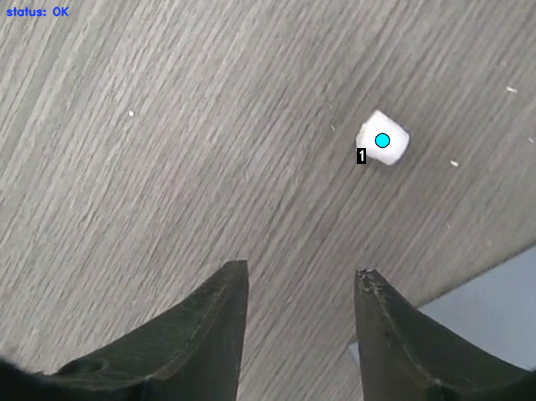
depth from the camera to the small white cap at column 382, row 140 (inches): 7.2
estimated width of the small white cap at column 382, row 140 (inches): 0.7
